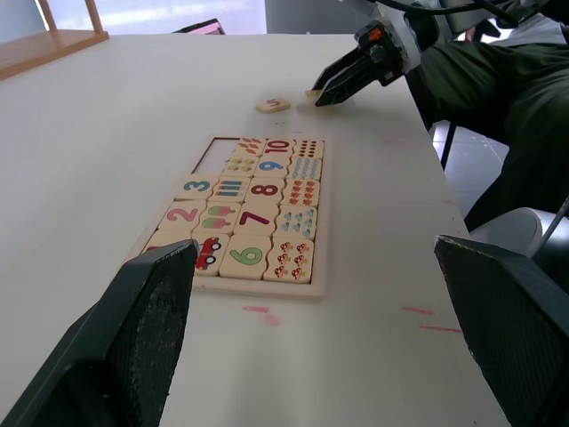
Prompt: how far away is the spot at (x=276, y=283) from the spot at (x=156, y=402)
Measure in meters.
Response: 0.139

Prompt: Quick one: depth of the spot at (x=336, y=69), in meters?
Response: 0.410

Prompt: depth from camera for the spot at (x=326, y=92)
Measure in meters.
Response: 0.402

